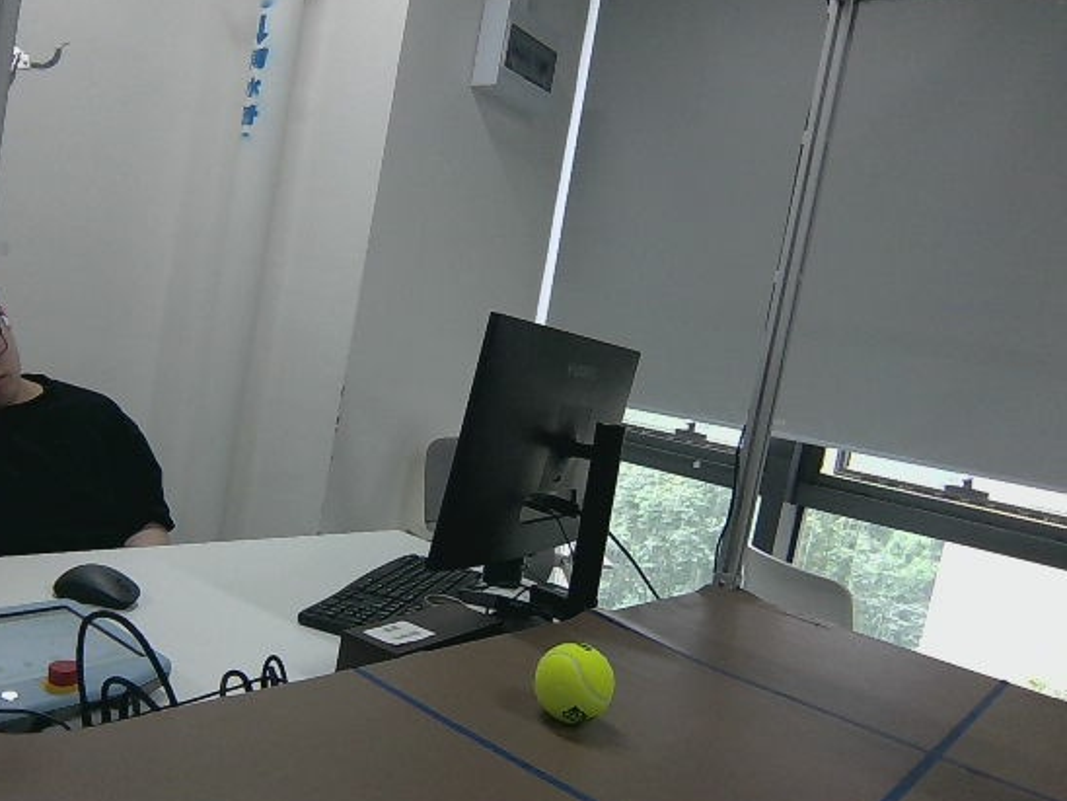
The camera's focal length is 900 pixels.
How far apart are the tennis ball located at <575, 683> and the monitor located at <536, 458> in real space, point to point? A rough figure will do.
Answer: 20 in
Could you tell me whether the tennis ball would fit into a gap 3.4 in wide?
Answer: Yep
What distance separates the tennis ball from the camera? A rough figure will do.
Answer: 30 in
